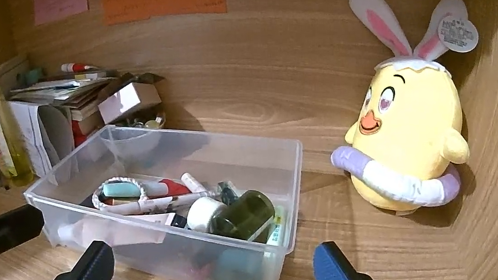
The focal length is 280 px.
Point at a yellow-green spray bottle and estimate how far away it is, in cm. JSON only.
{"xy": [5, 128], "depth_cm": 35.1}
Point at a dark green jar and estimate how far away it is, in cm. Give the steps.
Position in the image: (244, 213)
Edge pixels: (221, 210), (272, 220)
Span in pixels = √((272 − 221)² + (220 − 210)²) = 52 px
Actual span ≈ 5.1 cm
Depth = focal length × actual span ÷ span in pixels = 280 × 5.1 ÷ 52 = 27.5 cm
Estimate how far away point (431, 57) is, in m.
0.221
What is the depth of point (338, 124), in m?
0.387
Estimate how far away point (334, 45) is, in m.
0.329
